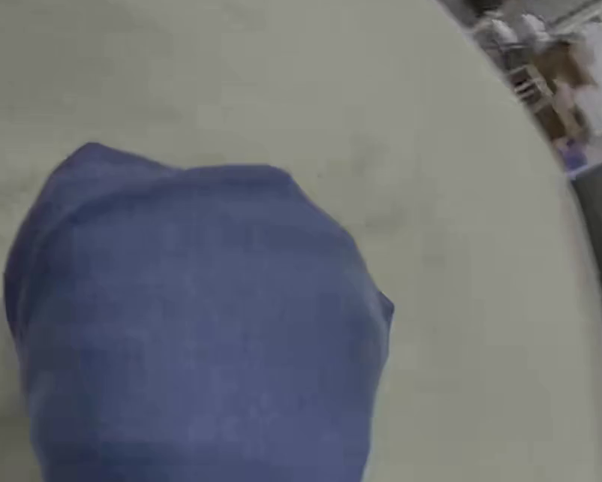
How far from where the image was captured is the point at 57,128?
0.202 meters

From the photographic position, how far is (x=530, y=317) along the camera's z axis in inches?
21.22

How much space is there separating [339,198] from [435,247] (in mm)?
133

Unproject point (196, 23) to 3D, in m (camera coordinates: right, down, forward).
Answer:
(-0.075, -0.178, 0.314)

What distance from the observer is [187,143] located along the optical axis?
10.12 inches

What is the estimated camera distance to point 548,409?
50.3cm

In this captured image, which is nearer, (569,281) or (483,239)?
(483,239)

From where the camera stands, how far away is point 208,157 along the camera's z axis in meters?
0.263

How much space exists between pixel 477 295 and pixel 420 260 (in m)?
0.109

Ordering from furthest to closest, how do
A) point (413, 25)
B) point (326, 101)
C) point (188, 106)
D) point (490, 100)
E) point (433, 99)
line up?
point (490, 100) > point (413, 25) > point (433, 99) > point (326, 101) > point (188, 106)

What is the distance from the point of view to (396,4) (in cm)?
68.5

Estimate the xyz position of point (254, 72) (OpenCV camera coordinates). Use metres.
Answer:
(-0.033, -0.137, 0.331)

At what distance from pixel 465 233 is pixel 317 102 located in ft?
0.747

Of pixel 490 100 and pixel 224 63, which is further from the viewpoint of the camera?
pixel 490 100

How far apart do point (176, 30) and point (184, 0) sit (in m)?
0.047

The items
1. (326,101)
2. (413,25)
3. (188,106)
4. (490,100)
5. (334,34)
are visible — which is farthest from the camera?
(490,100)

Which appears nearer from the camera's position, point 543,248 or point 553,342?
point 553,342

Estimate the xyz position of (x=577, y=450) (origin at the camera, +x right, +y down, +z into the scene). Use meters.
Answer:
(0.475, 0.309, 0.561)

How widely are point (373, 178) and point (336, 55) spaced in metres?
0.155

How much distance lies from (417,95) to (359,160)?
0.745 feet

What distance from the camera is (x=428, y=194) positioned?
44.4cm

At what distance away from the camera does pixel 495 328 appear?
44.8 centimetres

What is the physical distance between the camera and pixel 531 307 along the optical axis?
21.81 inches
